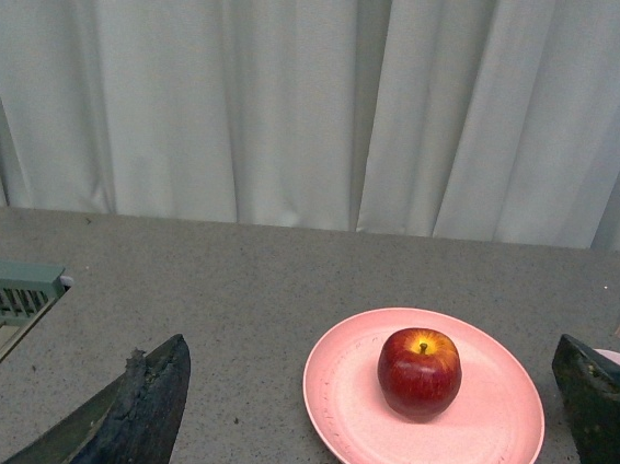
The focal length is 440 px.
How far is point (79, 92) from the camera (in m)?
0.651
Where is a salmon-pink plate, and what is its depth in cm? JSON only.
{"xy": [462, 456], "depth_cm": 38.6}
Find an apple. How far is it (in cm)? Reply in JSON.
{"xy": [418, 371], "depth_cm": 37.9}
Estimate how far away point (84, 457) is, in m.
0.063
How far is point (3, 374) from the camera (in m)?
0.447
